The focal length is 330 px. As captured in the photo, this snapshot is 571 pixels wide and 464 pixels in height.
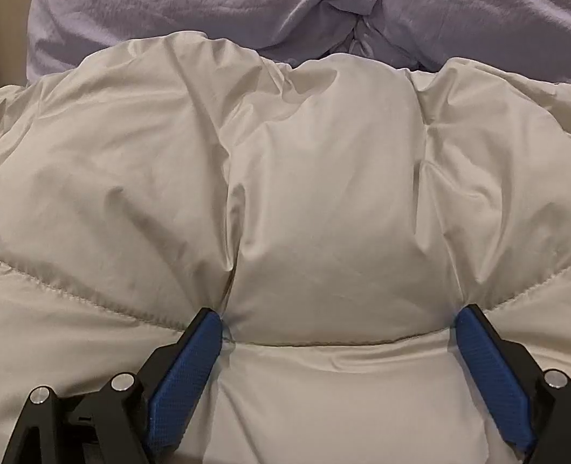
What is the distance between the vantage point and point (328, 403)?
0.095 m

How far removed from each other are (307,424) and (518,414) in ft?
0.201

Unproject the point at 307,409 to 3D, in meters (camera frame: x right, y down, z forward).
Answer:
(0.005, 0.056, 0.094)

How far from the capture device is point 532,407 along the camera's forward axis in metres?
0.053

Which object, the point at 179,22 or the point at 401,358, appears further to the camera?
the point at 179,22

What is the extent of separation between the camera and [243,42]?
355 millimetres

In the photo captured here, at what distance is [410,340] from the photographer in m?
0.106

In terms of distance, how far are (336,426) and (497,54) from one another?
37.2cm

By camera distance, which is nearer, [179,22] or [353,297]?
[353,297]

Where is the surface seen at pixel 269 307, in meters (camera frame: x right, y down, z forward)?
(-0.006, 0.025, 0.110)

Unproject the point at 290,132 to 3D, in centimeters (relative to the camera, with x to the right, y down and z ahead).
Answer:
(0.1, -3.7, 12.1)

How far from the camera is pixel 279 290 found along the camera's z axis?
0.108 m

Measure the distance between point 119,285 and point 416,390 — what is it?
0.106 meters

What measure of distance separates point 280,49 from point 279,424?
0.391 meters

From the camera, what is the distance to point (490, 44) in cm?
26.1

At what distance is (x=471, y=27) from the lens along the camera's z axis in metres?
0.259

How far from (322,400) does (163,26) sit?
436 millimetres

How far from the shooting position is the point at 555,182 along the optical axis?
0.097 meters

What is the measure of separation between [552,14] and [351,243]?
0.355 metres

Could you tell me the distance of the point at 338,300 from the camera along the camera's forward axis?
106mm
